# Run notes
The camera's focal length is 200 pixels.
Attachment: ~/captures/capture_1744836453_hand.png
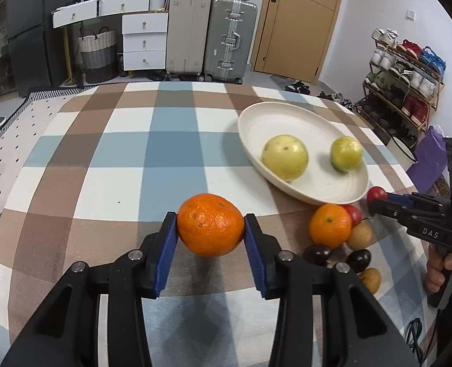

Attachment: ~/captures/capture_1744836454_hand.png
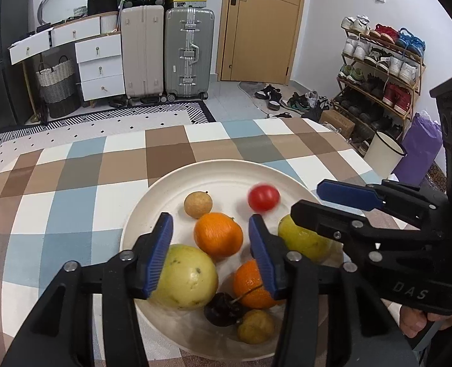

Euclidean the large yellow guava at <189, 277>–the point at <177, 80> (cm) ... 169
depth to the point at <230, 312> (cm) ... 14
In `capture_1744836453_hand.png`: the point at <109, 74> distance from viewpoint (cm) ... 145
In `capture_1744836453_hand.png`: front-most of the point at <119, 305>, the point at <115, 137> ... point at <119, 305>
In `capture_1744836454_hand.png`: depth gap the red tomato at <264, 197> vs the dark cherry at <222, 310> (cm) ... 8
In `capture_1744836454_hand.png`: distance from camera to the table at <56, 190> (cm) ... 22
